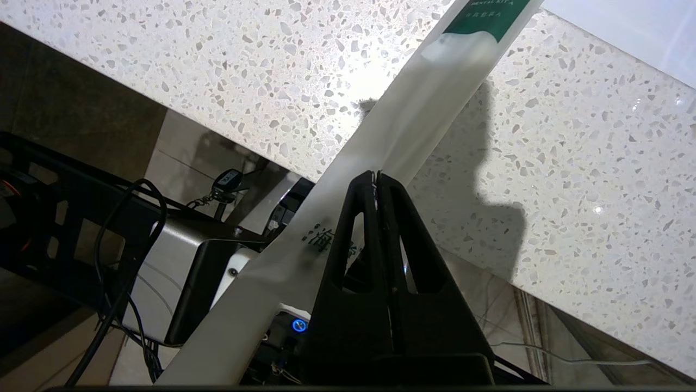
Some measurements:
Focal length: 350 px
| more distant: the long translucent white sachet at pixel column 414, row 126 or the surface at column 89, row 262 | surface at column 89, row 262 |
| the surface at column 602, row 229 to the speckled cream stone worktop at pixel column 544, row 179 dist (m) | 0.04 |
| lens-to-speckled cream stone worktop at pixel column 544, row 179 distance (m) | 0.18 |
